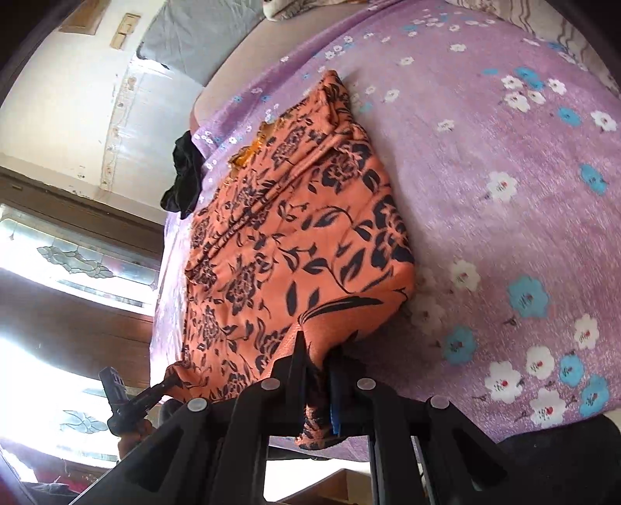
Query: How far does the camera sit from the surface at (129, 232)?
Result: approximately 44.2 in
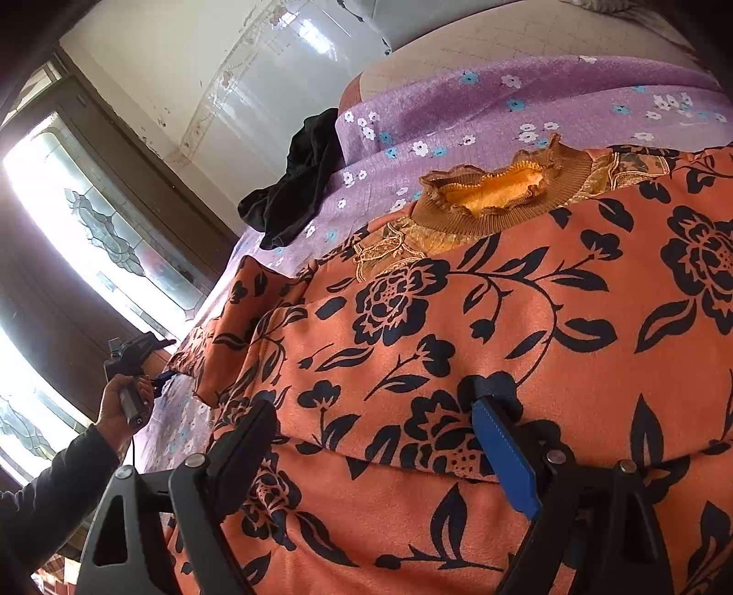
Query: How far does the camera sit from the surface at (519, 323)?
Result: approximately 4.6 in
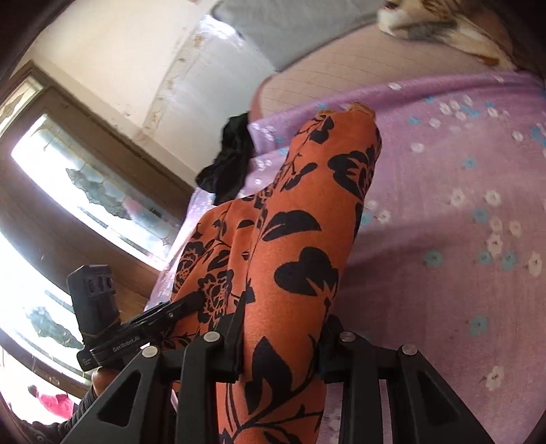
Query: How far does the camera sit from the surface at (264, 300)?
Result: approximately 3.2 in
